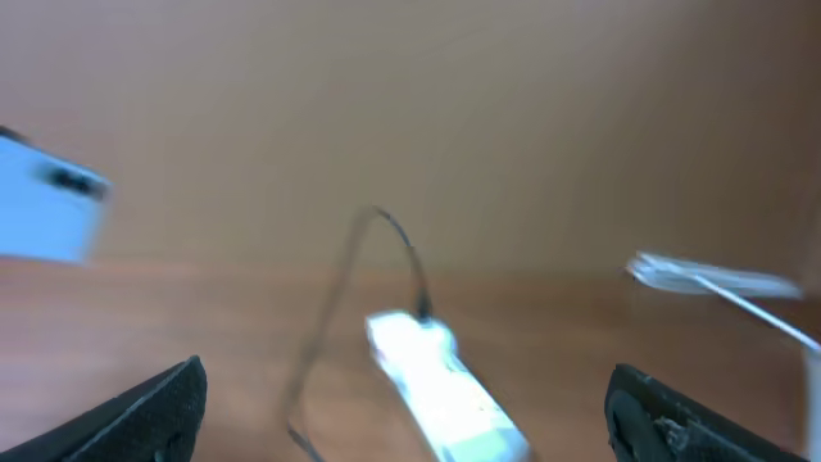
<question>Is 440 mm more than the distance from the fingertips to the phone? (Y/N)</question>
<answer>Y</answer>
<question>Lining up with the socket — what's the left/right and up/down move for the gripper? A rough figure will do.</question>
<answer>26 mm right and 208 mm down</answer>
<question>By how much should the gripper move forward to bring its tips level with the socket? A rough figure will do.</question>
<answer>~208 mm</answer>
